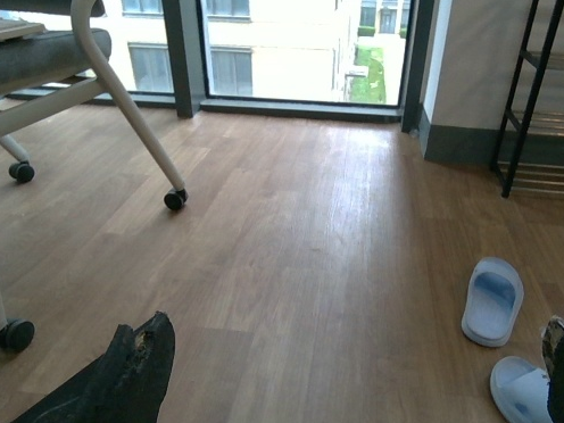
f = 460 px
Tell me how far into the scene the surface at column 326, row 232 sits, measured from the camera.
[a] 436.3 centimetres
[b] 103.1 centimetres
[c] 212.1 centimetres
b
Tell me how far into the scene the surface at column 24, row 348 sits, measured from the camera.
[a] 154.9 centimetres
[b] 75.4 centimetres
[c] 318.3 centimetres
b
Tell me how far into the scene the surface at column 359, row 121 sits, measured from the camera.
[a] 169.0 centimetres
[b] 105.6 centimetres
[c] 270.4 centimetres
a
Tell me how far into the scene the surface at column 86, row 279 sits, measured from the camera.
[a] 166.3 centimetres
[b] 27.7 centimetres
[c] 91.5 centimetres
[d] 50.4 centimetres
c
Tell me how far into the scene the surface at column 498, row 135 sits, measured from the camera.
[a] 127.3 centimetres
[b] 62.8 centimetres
a
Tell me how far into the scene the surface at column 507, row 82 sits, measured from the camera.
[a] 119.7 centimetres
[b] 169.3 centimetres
a
